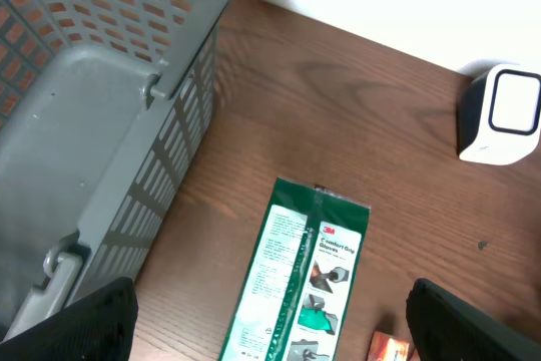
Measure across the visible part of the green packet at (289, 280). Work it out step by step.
Actual span: about 13.5 cm
Edges: (249, 268), (348, 298)
Span in pixels = sqrt((348 - 249)^2 + (298 - 268)^2) = 103 px
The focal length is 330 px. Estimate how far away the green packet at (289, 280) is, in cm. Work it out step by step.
Depth = focal length * actual span / span in pixels = 330 * 13.5 / 103 = 43.3 cm
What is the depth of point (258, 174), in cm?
45.9
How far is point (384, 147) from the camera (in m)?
0.49
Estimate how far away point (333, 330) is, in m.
0.41
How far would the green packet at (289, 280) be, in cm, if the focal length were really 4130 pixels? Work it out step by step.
Depth = focal length * actual span / span in pixels = 4130 * 13.5 / 103 = 541.3 cm
